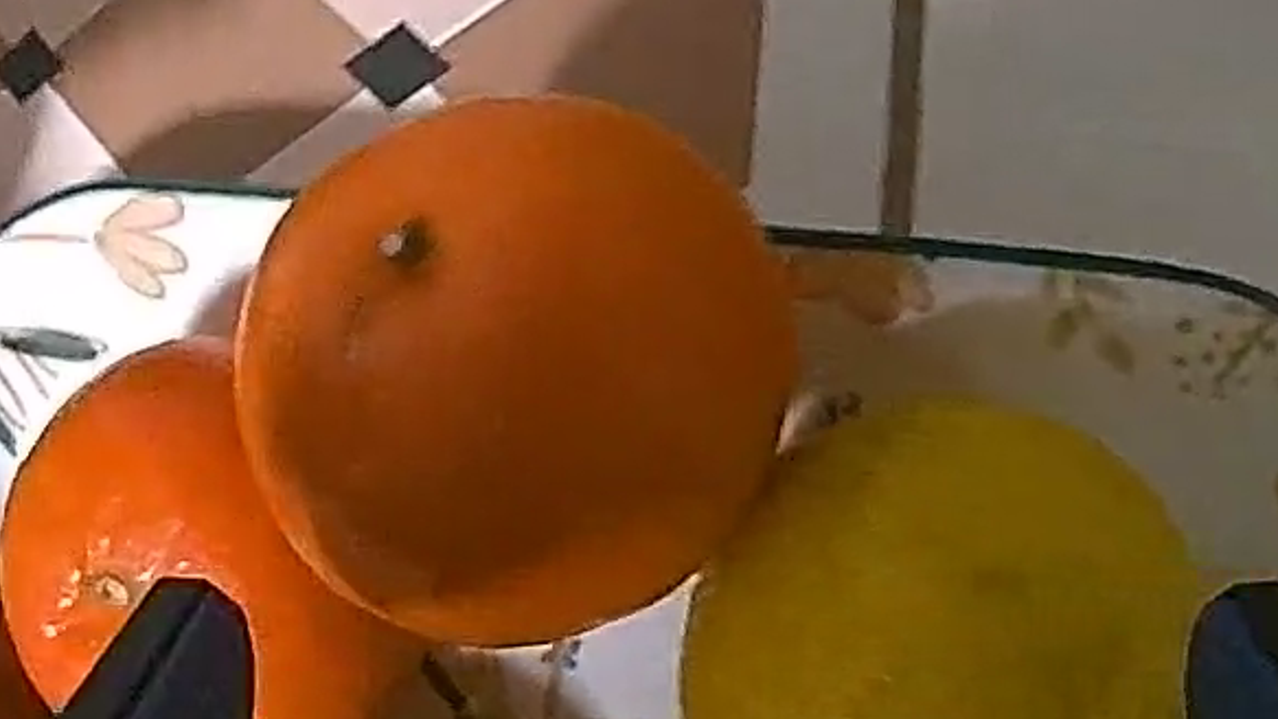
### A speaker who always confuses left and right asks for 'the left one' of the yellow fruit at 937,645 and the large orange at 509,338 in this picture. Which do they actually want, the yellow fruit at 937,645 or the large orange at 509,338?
the yellow fruit

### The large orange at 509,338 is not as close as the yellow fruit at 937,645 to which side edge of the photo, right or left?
right

